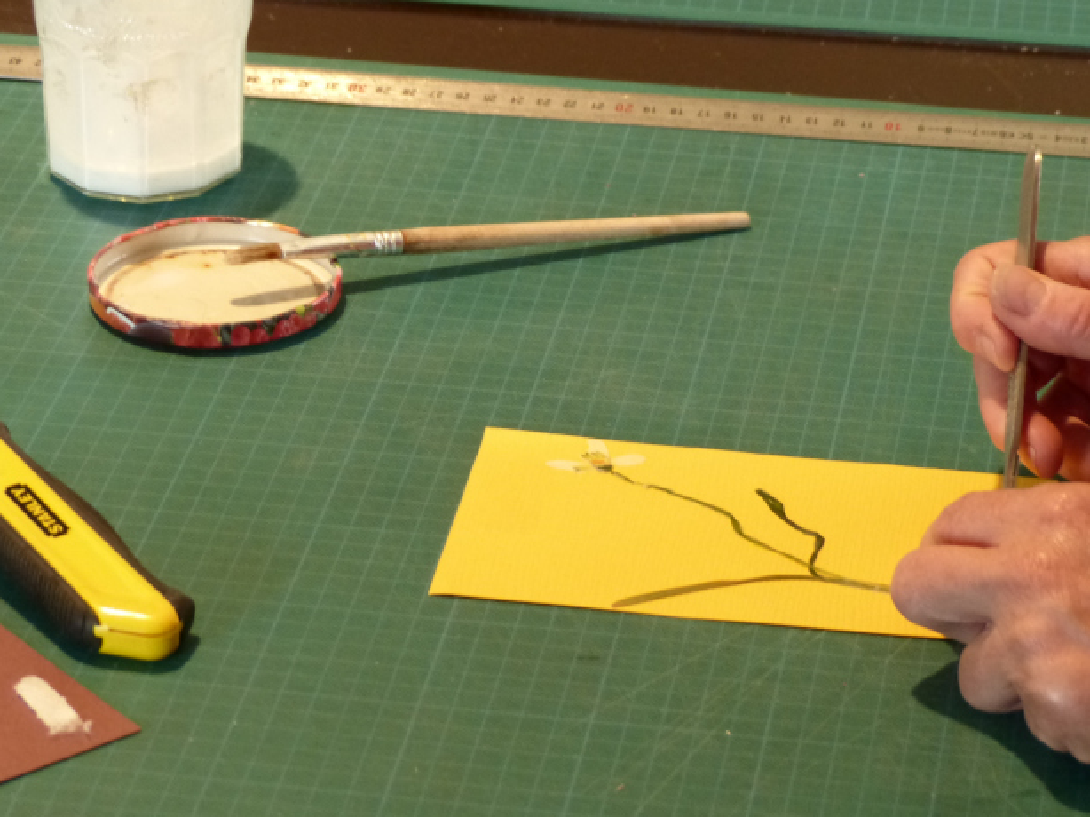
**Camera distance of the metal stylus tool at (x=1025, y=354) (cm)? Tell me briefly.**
The metal stylus tool at (x=1025, y=354) has a depth from the camera of 81.7 cm.

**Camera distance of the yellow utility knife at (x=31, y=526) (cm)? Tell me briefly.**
The yellow utility knife at (x=31, y=526) has a depth from the camera of 78.5 cm.

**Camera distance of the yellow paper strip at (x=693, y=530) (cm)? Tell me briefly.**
The yellow paper strip at (x=693, y=530) has a depth from the camera of 81.6 cm.

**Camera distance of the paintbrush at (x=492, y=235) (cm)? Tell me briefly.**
The paintbrush at (x=492, y=235) has a depth from the camera of 92.4 cm.

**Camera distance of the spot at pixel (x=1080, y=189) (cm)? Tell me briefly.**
The spot at pixel (x=1080, y=189) has a depth from the camera of 97.9 cm.

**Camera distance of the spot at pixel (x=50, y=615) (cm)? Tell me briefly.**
The spot at pixel (x=50, y=615) has a depth from the camera of 76.5 cm.

